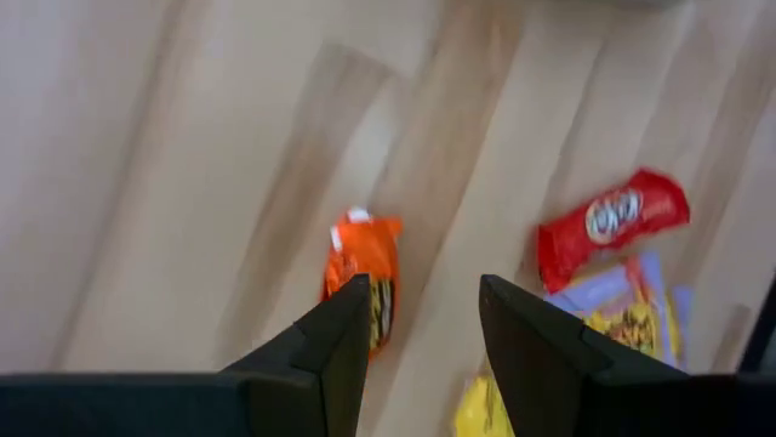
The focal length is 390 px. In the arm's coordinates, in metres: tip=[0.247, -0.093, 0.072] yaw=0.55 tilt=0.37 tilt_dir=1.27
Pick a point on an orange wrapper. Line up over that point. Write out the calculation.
Orange wrapper: at (365, 234)
Going straight down, the gripper lands at: (376, 253)
Gap right in the picture ~ -0.004 m
Gap up in the picture ~ 0.007 m
Picture right, in the arm's axes = (cos(yaw), sin(yaw)) = (cos(0.55), sin(0.55)) = (0.853, 0.523)
Picture up, in the arm's axes = (-sin(yaw), cos(yaw)) = (-0.523, 0.853)
Move = gap right * picture right + gap up * picture up = -0.004 * (0.853, 0.523) + 0.007 * (-0.523, 0.853) = (-0.007, 0.004) m
New position = tip + move = (0.247, -0.093) + (-0.007, 0.004) = (0.240, -0.089) m
Distance to move = sqrt((-0.007)**2 + 0.004**2) = 0.008 m
Lined up already (within 0.02 m)? 0.008 < 0.02, so yes
